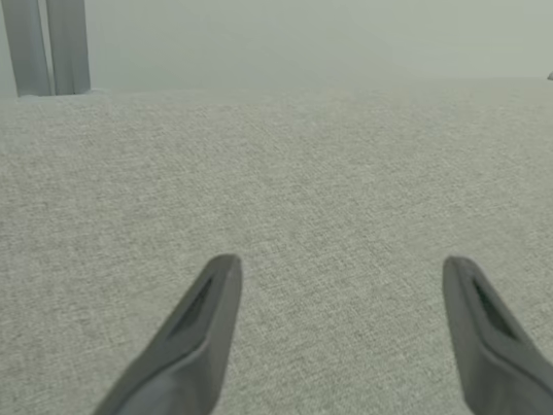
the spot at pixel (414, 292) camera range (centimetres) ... 19.7
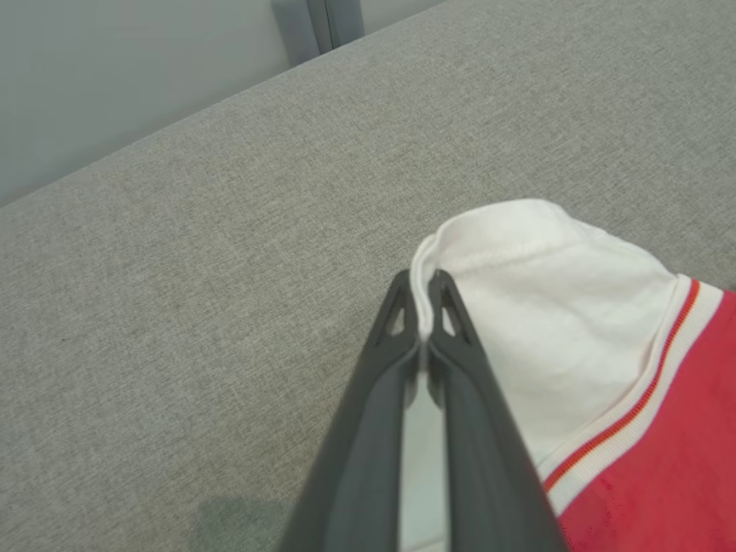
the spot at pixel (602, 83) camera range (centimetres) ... 21.1
